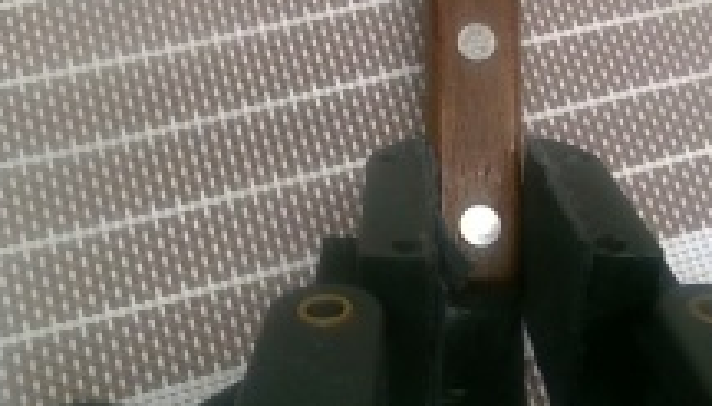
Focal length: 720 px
Judging by eye, the striped placemat at x=166, y=44 is 12cm from the camera.
Measured from the camera, the spot at pixel x=136, y=368 is 11cm away.
As for the spot at pixel x=84, y=150 and the spot at pixel x=660, y=282, the farther away is the spot at pixel x=84, y=150.
The striped placemat at x=166, y=44 and the spot at pixel x=476, y=18 are 5cm apart.
Comparing the spot at pixel x=374, y=285 and the spot at pixel x=680, y=269, the smaller distance from the camera belongs to the spot at pixel x=374, y=285.
A string stretched from the spot at pixel x=680, y=269 to the spot at pixel x=660, y=282 would measure 4cm.
The range from the camera to the spot at pixel x=140, y=4 is 12cm.
